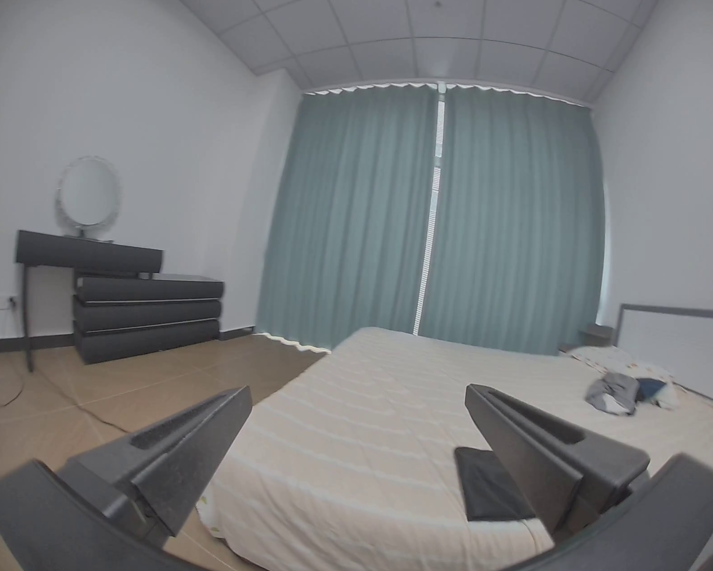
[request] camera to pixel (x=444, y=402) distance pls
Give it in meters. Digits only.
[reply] 0.679
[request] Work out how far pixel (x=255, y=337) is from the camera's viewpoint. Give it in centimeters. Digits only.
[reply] 232.5
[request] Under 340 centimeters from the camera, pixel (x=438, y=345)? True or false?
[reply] True
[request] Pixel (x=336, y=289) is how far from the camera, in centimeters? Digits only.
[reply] 217.5
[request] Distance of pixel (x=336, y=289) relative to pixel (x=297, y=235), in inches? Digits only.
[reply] 27.1
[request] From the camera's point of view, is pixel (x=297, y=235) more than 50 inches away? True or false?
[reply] True
